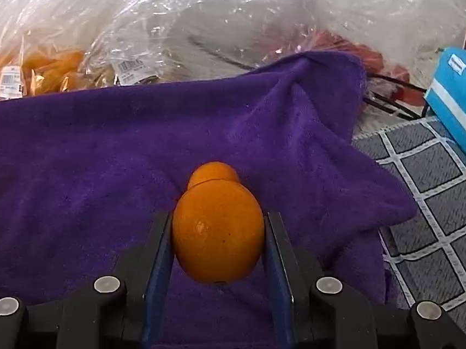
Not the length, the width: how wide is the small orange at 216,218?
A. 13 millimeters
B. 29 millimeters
B
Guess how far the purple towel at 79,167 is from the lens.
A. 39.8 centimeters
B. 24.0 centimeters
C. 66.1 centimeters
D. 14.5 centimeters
B
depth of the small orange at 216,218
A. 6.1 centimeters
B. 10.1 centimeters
B
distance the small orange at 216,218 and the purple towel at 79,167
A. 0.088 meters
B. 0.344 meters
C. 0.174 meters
C
